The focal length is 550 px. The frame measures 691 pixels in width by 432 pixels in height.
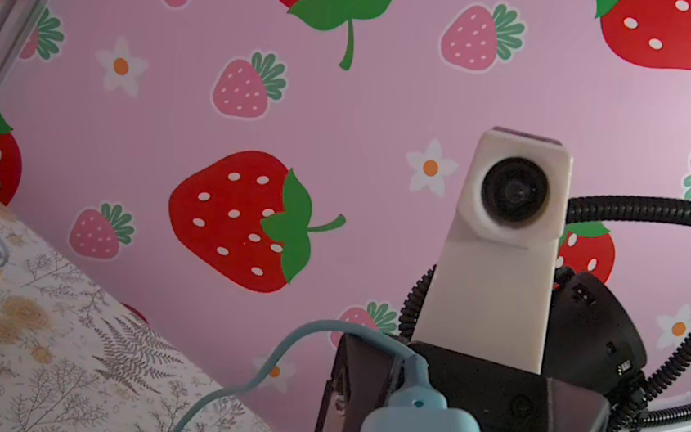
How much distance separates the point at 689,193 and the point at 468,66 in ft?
1.016

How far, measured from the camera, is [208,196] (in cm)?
74.8

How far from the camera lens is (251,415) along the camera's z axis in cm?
70.5

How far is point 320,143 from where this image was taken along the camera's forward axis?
711mm

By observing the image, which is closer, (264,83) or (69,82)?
(264,83)

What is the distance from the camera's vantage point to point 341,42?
69.1 centimetres

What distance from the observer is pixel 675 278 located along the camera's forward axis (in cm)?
65.7

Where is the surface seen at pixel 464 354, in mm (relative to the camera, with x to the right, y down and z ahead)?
(41, 45, 181)

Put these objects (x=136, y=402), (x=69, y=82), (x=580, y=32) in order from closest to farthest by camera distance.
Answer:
1. (x=136, y=402)
2. (x=580, y=32)
3. (x=69, y=82)

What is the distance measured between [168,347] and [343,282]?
23.1cm

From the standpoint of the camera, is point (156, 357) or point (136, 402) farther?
point (156, 357)

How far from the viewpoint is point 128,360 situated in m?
0.642

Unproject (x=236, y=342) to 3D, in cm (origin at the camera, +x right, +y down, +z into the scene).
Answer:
(-14.7, 16.9, 77.1)

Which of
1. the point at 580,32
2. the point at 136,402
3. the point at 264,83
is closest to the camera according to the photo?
the point at 136,402

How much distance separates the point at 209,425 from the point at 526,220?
55.6 centimetres

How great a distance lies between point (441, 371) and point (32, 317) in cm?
55.0

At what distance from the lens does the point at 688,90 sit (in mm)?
626

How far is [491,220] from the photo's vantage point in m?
0.184

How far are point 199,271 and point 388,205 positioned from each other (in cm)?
26.8

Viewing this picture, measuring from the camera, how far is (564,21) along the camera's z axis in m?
0.641

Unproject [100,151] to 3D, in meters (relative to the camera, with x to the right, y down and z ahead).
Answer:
(-0.304, -0.067, 0.766)

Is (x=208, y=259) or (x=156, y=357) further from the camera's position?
(x=208, y=259)

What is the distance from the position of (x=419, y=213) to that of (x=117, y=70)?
0.402m
